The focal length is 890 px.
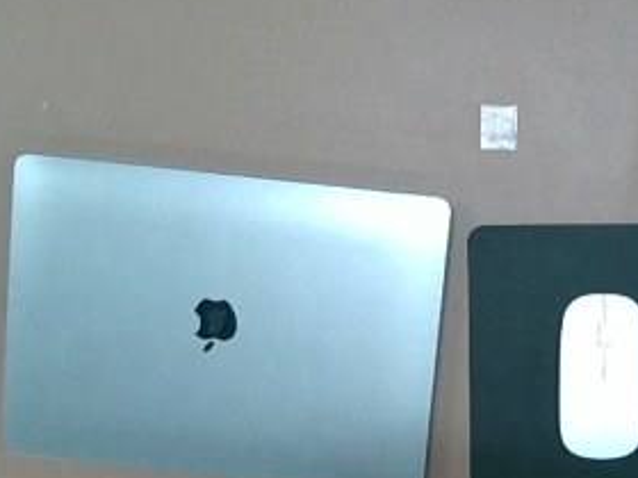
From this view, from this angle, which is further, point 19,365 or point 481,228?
point 19,365

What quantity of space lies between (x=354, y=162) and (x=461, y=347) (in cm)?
14.6

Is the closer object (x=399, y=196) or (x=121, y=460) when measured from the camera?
(x=399, y=196)

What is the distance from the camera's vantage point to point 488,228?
597 millimetres

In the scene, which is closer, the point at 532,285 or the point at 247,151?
the point at 532,285

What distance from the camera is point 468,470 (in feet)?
1.96

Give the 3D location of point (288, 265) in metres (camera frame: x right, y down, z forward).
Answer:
(-0.019, 0.019, 0.619)

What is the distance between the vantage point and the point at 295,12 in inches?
24.89

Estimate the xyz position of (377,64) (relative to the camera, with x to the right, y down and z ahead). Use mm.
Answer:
(41, -116, 618)

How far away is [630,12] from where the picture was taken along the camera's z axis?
578 mm

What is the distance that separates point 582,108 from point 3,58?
401mm

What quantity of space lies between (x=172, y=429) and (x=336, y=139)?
232 mm

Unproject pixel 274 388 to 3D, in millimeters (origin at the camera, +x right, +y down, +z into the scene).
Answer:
(-30, 104, 620)

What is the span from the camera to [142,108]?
2.155 ft

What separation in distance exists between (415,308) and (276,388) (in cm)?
11.2

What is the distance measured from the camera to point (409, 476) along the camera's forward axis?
0.60 m

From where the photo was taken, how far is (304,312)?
0.62 metres

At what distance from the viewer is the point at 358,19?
2.039 ft

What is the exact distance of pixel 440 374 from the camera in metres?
0.60

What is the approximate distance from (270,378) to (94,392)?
127 mm

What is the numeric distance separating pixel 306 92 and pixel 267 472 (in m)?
0.26
